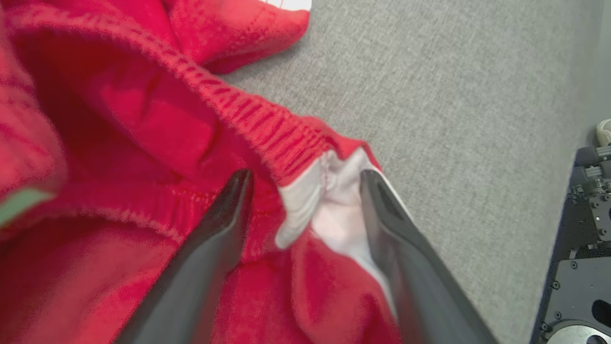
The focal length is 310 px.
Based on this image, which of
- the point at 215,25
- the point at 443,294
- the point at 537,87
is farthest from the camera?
the point at 537,87

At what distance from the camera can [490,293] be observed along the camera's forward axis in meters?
0.112

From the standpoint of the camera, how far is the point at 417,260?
0.075 meters

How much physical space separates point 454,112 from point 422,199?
39 millimetres

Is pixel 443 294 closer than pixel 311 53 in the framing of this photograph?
Yes

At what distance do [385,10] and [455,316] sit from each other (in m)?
0.116

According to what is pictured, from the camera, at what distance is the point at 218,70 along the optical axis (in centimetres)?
10.5

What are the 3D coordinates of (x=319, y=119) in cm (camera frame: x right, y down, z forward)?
(0.5, -1.8, 10.7)

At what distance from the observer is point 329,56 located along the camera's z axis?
0.115 metres

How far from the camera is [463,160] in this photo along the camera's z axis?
0.118 meters

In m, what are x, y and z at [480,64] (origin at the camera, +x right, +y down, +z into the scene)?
(0.075, -0.046, 0.130)

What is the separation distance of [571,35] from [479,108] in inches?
3.37

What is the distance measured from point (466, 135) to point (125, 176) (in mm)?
124

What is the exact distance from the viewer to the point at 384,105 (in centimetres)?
11.5

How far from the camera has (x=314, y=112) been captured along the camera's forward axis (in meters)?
0.108

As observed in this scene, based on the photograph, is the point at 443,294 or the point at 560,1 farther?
the point at 560,1

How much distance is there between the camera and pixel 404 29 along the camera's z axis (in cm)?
12.5
